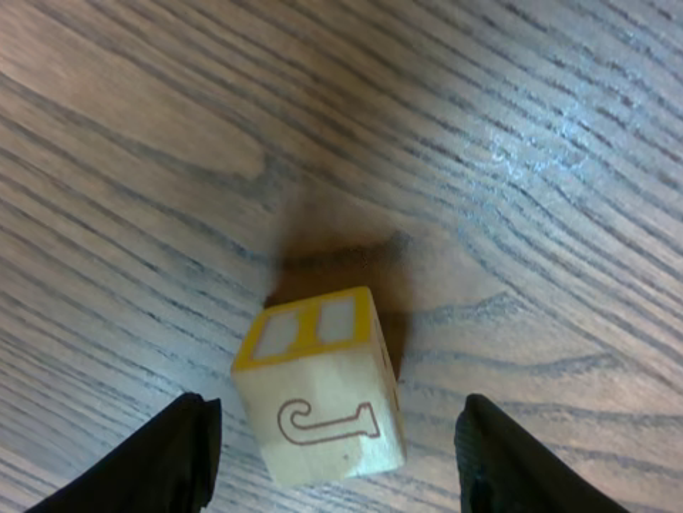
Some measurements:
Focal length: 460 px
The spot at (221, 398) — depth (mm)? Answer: 129 millimeters.
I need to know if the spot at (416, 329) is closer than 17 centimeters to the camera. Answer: Yep.
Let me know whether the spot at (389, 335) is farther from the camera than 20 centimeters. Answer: Nope.
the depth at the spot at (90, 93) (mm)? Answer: 106 millimeters.
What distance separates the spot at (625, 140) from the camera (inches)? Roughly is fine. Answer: 4 inches.
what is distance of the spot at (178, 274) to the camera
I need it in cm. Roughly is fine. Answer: 12 centimeters.
